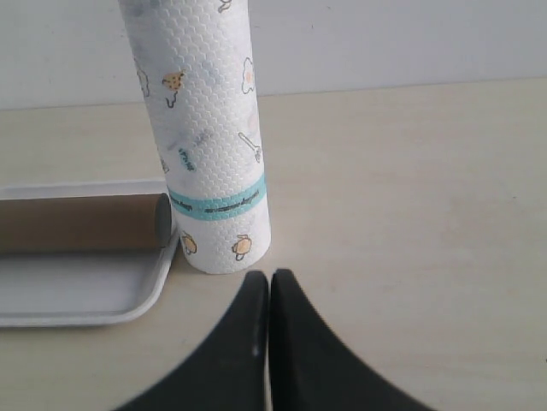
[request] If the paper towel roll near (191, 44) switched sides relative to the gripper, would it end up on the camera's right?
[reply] yes
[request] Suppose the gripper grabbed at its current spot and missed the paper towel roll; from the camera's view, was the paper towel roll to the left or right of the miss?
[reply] left
